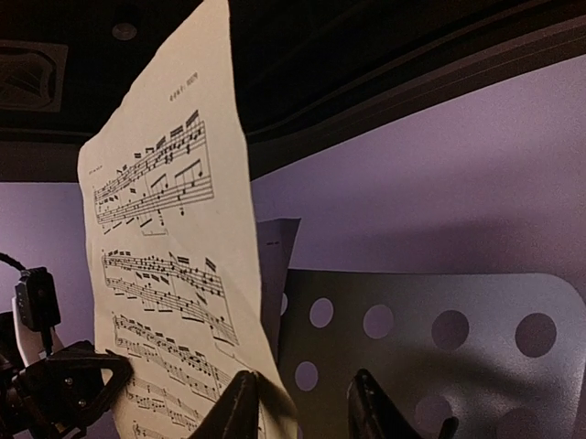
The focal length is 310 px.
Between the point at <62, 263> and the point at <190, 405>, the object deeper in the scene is the point at <62, 263>.
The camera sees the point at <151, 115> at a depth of fourteen centimetres.
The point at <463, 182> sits forty-five centimetres from the camera.
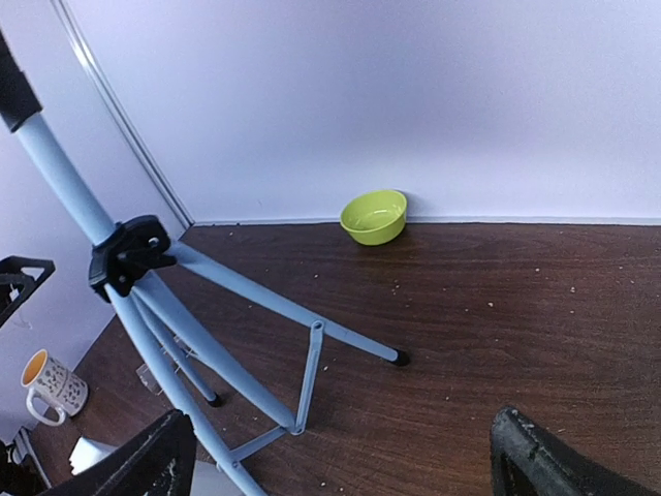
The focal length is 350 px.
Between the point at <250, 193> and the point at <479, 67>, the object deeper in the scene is the point at <250, 193>.
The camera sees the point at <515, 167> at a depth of forty-seven centimetres.
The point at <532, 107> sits forty centimetres from the camera.
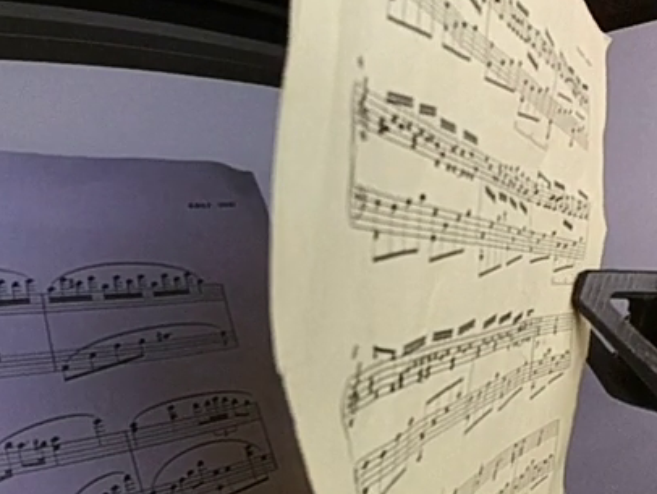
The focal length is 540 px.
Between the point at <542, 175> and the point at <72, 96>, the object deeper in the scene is the point at <72, 96>.
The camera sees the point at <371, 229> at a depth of ten centimetres.
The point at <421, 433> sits twelve centimetres from the camera.
